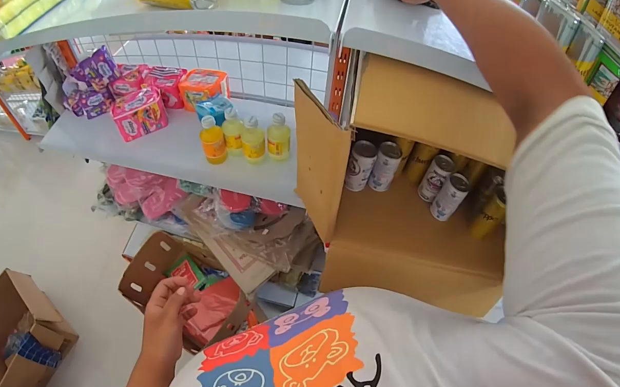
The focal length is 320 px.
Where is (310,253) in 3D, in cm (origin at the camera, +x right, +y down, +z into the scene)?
(0.4, 18.5, 96.1)

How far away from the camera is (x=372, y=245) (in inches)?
26.08

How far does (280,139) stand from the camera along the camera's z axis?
2.197ft

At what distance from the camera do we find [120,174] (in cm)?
93.2

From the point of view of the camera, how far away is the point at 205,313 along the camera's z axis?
96.4cm

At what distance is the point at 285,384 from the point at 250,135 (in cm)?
51.9

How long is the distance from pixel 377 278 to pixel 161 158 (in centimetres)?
63.3

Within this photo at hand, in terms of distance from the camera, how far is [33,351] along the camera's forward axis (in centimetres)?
80.5

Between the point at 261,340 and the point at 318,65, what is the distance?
62.5cm

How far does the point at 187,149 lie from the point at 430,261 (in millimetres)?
667

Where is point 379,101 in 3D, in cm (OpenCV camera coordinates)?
(8.5, -11.1, 36.5)

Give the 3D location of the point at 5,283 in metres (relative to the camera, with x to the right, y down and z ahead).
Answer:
(-1.465, 0.417, 0.935)

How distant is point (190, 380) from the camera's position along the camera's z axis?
25.1 cm

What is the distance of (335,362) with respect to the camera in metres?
0.218

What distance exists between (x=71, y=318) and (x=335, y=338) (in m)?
1.767

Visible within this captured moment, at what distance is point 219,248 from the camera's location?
895 millimetres

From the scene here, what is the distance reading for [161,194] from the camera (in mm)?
1005
